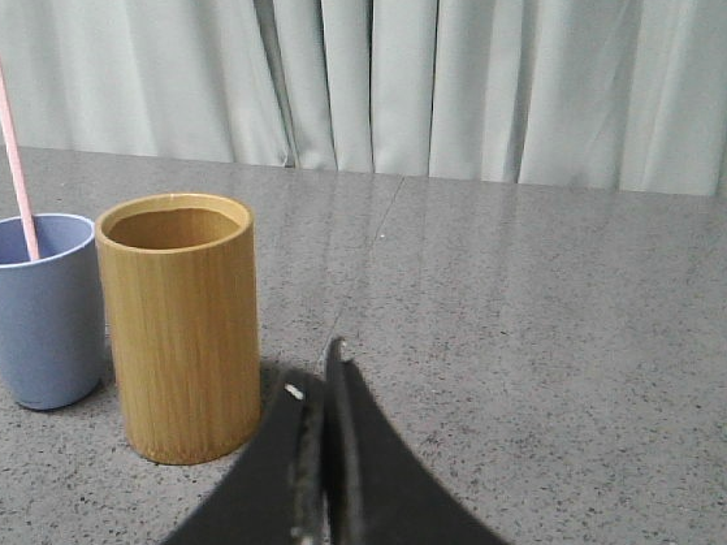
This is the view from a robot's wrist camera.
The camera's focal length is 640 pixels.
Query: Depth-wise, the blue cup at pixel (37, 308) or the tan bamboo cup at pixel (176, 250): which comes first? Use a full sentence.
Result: Of the two, the blue cup at pixel (37, 308) and the tan bamboo cup at pixel (176, 250), the one nearest the camera is the tan bamboo cup.
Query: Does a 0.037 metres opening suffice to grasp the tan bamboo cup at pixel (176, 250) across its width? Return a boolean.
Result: false
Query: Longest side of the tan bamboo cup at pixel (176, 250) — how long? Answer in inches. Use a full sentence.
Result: From one end to the other, the tan bamboo cup at pixel (176, 250) is roughly 6.0 inches.
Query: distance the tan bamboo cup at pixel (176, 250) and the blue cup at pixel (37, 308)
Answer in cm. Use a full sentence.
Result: The distance from the tan bamboo cup at pixel (176, 250) to the blue cup at pixel (37, 308) is 10.9 centimetres.
